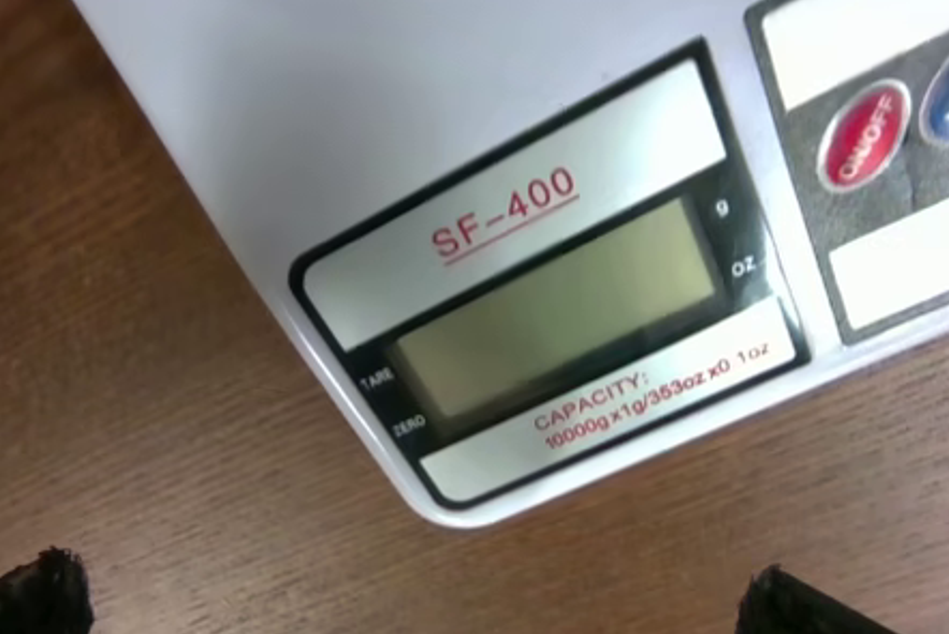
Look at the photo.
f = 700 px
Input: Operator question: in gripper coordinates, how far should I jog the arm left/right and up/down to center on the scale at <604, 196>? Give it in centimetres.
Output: Right 2.7 centimetres, up 4.8 centimetres.
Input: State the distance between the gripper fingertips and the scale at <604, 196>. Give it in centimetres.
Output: About 6.5 centimetres.
